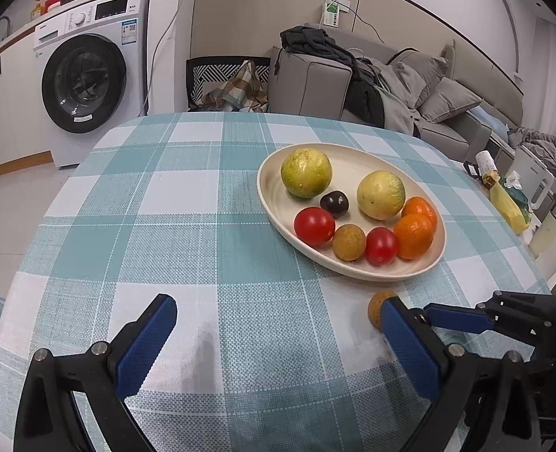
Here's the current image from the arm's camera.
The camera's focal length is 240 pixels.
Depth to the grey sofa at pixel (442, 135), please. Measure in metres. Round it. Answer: 1.03 m.
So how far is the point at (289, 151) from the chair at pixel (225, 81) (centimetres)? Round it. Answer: Around 136 cm, point to point.
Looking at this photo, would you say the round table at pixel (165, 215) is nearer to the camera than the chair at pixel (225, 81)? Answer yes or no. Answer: yes
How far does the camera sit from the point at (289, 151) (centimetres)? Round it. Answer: That's 27 cm.
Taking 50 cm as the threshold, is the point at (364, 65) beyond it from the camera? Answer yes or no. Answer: yes
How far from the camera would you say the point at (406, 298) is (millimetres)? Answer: It's about 175 mm away.
